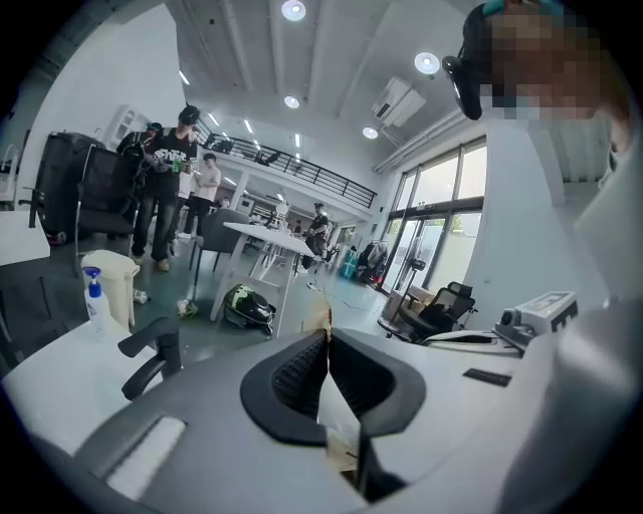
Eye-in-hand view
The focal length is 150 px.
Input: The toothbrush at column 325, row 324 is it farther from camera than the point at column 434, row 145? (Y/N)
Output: N
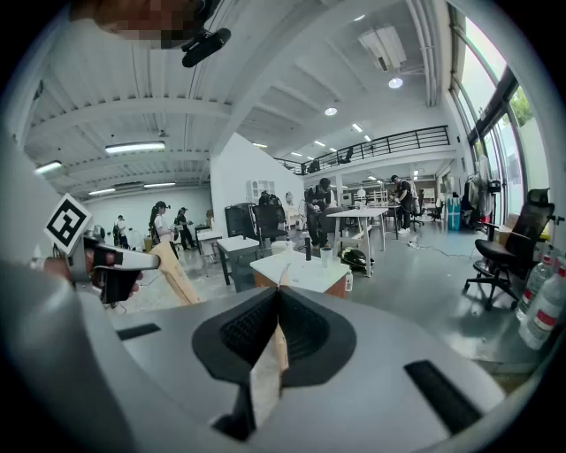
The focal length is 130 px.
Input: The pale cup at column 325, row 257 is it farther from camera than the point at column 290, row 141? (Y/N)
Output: N
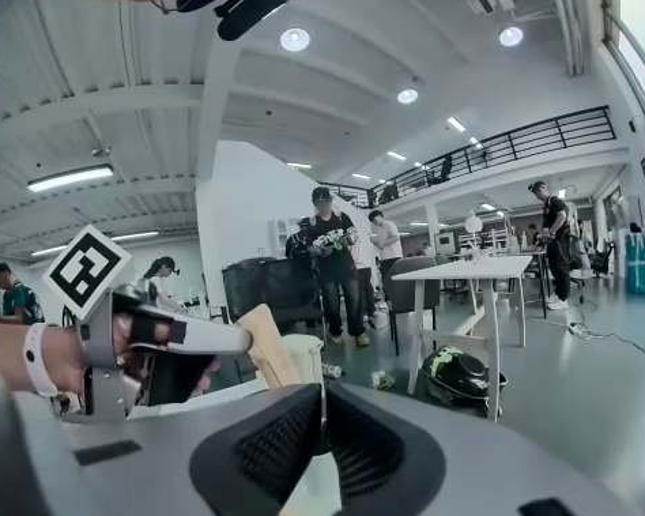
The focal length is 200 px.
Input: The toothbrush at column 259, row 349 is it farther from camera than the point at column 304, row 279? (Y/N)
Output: N
